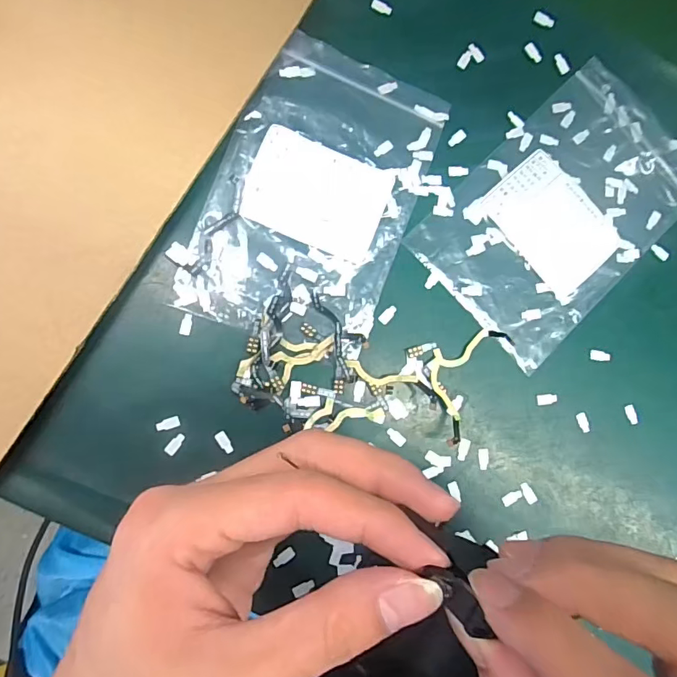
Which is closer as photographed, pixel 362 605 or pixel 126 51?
pixel 362 605

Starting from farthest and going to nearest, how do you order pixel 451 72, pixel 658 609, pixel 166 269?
pixel 451 72, pixel 166 269, pixel 658 609

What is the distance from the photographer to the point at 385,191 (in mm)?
254

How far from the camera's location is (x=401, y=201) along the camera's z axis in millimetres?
256

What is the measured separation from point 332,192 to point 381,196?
2.6 centimetres

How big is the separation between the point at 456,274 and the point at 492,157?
69 millimetres

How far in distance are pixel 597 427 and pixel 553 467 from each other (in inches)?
1.30

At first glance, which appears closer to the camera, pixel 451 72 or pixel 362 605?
pixel 362 605

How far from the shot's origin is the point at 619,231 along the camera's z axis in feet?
0.895

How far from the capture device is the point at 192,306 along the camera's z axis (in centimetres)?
24.0

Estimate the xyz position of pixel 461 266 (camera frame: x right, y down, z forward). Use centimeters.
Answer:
(6.6, -3.9, 25.9)

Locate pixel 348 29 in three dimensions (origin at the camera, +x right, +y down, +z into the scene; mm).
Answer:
(5, -165, 258)

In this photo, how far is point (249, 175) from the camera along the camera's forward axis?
0.245 m

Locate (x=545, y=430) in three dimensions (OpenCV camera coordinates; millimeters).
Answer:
(111, 50, 261)

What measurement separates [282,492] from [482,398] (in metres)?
0.148

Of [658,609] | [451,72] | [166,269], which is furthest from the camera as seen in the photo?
[451,72]

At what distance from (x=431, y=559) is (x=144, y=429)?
0.154 meters

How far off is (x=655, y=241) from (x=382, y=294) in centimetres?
16.2

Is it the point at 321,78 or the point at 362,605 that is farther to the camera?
the point at 321,78

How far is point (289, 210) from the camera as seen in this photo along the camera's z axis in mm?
249

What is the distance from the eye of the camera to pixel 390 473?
0.537ft

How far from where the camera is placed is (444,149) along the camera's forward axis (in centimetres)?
26.3

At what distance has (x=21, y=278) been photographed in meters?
0.225
